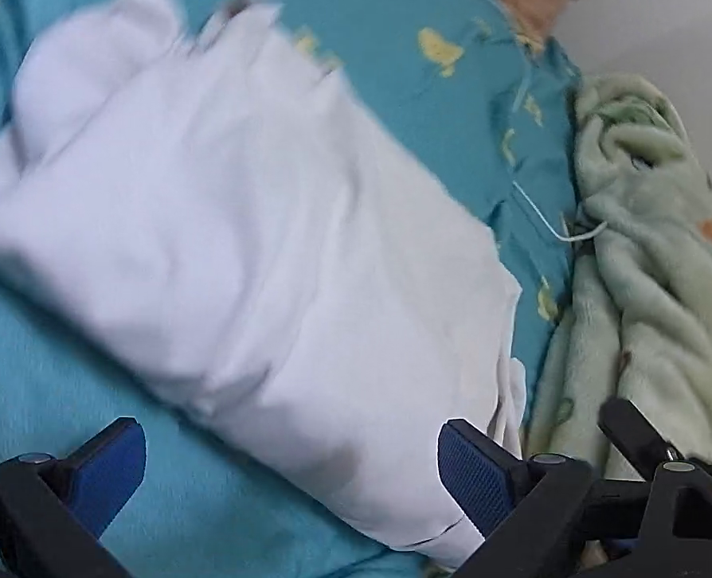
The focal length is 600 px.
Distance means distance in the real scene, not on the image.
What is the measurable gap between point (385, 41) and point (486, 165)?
0.166 meters

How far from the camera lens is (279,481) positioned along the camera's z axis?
0.781 feet

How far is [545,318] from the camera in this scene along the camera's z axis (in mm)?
589

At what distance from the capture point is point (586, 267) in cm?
63.8

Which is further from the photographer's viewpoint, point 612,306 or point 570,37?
point 570,37

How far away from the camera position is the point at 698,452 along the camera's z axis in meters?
0.410

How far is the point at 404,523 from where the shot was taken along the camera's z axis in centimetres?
25.3

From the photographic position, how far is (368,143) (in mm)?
306

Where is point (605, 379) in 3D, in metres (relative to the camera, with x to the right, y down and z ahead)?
(0.217, 0.077, 0.479)

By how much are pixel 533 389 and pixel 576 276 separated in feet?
0.588

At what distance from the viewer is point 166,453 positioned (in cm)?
19.9

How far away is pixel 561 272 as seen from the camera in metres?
0.655

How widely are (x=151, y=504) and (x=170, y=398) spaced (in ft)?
0.127

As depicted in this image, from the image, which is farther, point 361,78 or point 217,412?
point 361,78

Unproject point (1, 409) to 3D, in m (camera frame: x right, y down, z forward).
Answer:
(-0.107, 0.037, 0.154)

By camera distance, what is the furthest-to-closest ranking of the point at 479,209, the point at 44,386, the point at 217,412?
the point at 479,209
the point at 217,412
the point at 44,386

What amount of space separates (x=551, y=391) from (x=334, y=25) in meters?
0.354

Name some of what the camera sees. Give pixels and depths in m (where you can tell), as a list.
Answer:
- white garment (224,242)
- green fleece blanket (663,275): 0.570 m
